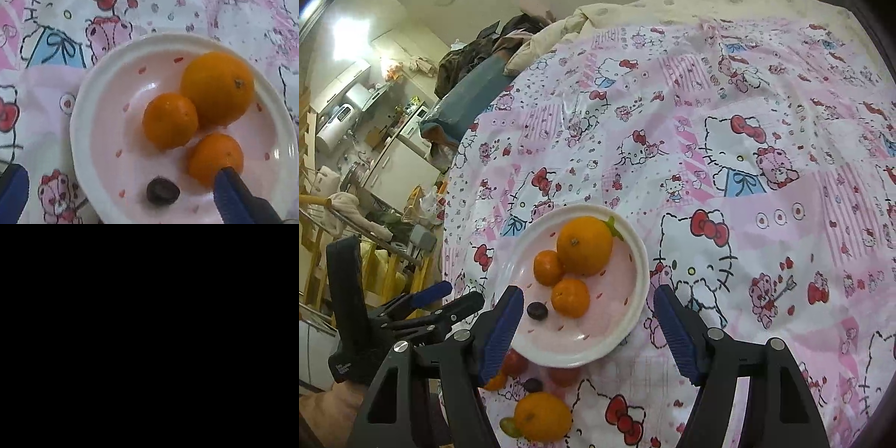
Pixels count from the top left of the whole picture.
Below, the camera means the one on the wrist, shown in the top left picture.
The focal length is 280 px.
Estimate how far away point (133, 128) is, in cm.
22.8
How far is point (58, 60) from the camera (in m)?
0.226
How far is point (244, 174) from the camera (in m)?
0.221
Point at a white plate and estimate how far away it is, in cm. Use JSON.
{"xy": [86, 148], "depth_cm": 19.1}
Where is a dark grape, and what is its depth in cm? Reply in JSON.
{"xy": [162, 190], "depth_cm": 19.2}
